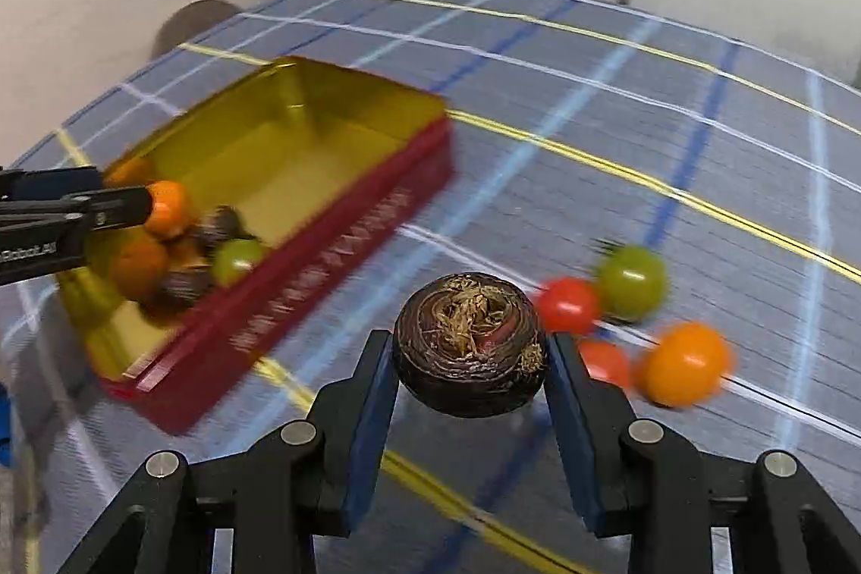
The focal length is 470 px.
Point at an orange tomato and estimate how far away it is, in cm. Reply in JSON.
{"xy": [605, 361], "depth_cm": 16.8}
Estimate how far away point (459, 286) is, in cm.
11.7
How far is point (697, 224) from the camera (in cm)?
25.4
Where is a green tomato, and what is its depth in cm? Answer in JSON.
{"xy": [630, 279], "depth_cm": 19.3}
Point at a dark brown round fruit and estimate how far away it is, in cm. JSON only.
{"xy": [470, 354], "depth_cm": 10.3}
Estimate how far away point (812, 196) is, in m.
0.269
